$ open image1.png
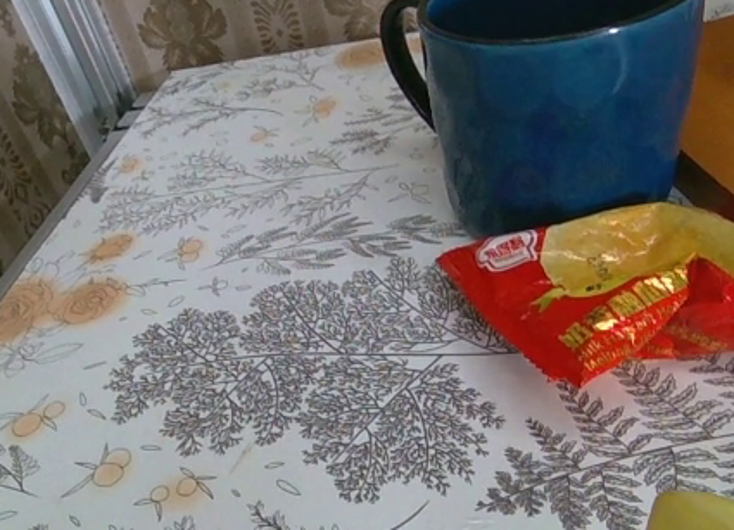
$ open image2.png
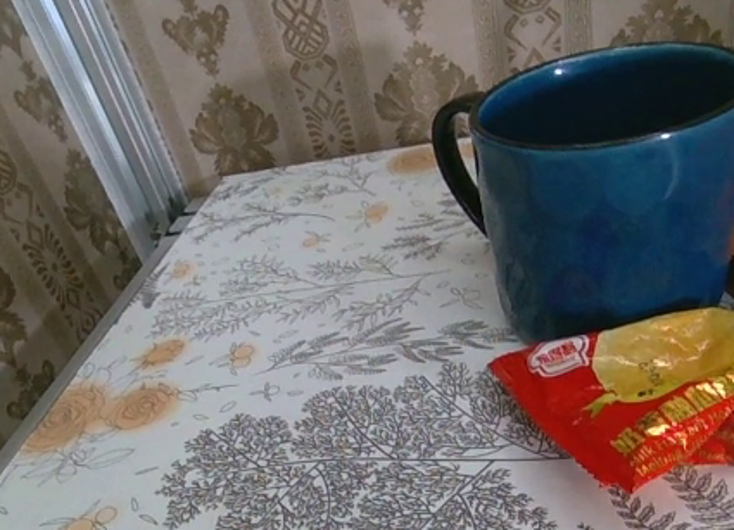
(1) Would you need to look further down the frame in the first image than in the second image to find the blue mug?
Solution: no
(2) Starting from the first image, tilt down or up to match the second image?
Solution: up
